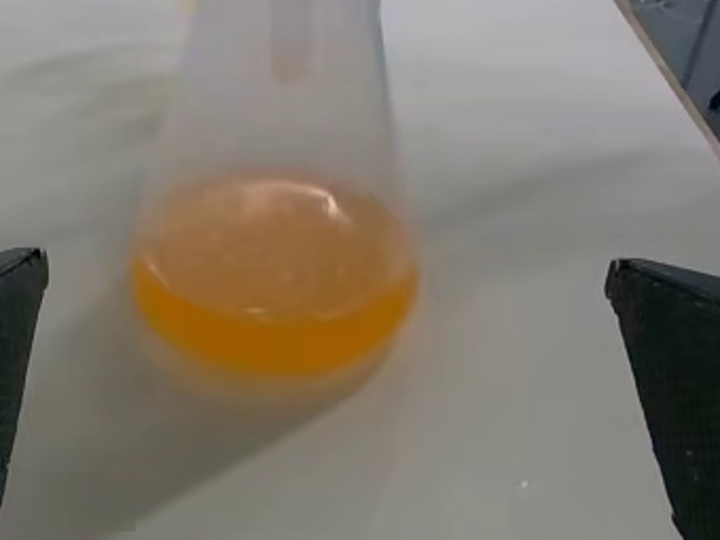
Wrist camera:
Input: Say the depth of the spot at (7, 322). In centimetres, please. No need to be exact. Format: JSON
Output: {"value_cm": 9}
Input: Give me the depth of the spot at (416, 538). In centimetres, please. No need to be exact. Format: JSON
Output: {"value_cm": 19}
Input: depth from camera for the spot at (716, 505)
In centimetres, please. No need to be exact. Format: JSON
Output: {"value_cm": 8}
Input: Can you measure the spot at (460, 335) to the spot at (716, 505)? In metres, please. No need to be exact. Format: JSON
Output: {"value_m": 0.17}
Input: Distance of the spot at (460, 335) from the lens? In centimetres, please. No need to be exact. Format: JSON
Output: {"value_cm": 25}
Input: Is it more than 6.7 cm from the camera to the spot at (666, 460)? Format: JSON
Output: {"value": true}
